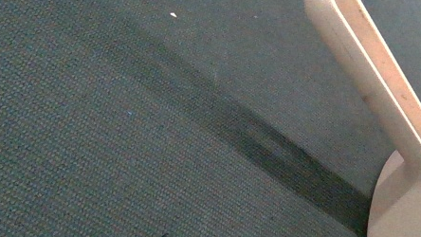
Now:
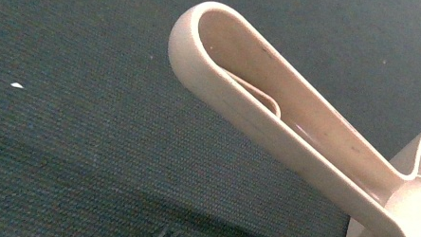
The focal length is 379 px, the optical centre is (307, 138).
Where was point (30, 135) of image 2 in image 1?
[179, 48]
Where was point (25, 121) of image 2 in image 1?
[176, 39]
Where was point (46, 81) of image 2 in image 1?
[190, 16]
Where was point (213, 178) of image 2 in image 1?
[289, 111]
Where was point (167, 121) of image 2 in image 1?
[262, 63]
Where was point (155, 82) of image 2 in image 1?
[257, 34]
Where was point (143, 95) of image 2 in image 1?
[248, 41]
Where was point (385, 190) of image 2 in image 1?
[418, 136]
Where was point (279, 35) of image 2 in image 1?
hidden
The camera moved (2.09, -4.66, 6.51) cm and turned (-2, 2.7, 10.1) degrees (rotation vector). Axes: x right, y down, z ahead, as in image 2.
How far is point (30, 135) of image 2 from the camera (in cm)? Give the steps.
In image 1: (179, 48)
Lens distortion: small
With the camera's turn undone = (179, 48) rotated by (2, -2.7, -10.1) degrees = (142, 58)
Parallax in x = 142 - 30 = 112 px
Pixels from centre = 142 - 307 = -165 px
Depth = (focal length × move right - pixels from centre × move ahead) / parallax = (379 × 2.09 - (-165) × 6.51) / 112 = (792.11 - (-1074.15)) / 112 = 1866.26 / 112 = 16.7 cm
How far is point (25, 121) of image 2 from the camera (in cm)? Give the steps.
In image 1: (176, 39)
Lens distortion: too large to triangulate
Depth by eye ≈ 16.3 cm
